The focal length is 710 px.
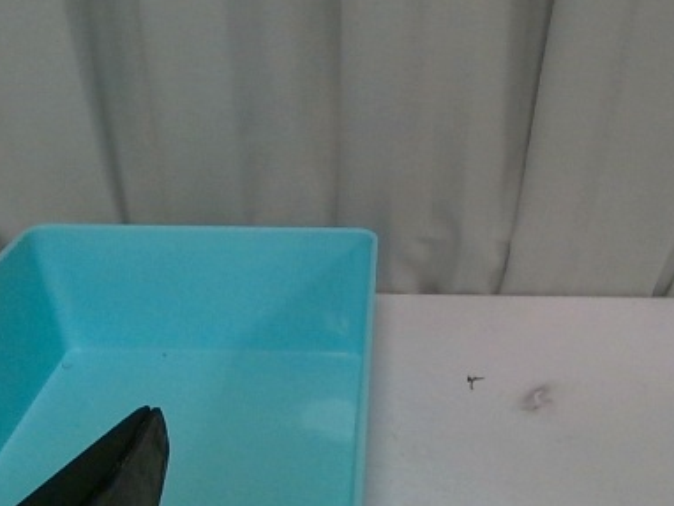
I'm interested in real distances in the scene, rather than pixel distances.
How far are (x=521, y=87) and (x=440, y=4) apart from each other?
0.277ft

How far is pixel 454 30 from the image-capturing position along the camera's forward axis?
1.483 feet

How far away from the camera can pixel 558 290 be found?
58.2cm

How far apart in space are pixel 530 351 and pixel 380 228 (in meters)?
0.15

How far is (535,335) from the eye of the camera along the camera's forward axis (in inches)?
21.33

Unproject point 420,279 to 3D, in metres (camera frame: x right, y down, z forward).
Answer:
(0.070, 0.022, 0.581)

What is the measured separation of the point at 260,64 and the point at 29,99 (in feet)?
0.52

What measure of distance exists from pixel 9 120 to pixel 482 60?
0.33 m

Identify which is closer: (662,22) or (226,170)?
(662,22)

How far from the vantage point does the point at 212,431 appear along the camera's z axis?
45.4 centimetres

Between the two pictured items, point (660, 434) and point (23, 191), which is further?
point (23, 191)

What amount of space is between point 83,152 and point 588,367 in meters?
0.40

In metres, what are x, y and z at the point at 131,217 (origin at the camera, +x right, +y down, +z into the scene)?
(-0.158, -0.027, 0.553)

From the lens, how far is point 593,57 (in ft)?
1.47

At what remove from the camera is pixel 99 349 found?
530mm

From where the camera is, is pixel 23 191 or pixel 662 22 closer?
pixel 662 22

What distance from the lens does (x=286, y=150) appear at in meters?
0.52

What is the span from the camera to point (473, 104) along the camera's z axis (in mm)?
481

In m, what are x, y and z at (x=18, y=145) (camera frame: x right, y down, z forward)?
(-0.227, -0.077, 0.515)

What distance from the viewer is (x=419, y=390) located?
49.1cm

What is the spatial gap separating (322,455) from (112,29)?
30.7cm
